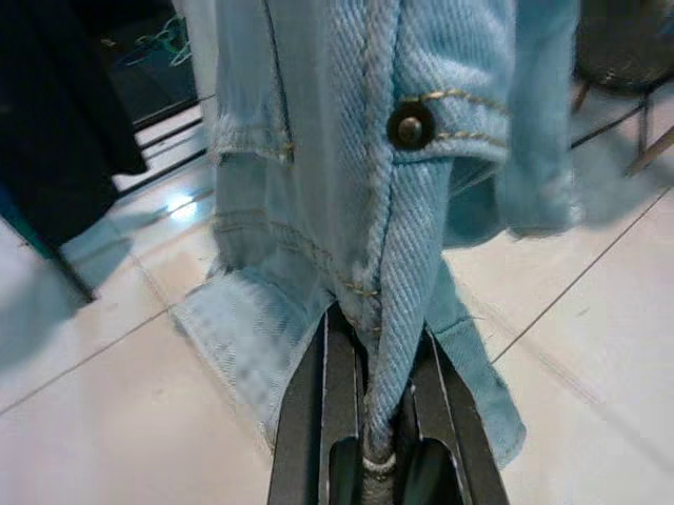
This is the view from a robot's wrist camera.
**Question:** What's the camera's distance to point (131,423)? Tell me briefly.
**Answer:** The distance between the lens and point (131,423) is 32.4 inches.

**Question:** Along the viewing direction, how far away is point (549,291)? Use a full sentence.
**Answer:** The estimated depth of point (549,291) from the camera is 40.1 inches.

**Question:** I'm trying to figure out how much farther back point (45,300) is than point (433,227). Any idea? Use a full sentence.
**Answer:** Point (45,300) is more remote from the camera than point (433,227) by 35.7 inches.

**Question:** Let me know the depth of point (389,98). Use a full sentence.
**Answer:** Relative to the camera, point (389,98) sits at a depth of 2.5 inches.

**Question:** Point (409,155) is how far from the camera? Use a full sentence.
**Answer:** From the look of it, point (409,155) is 2.6 inches from the camera.

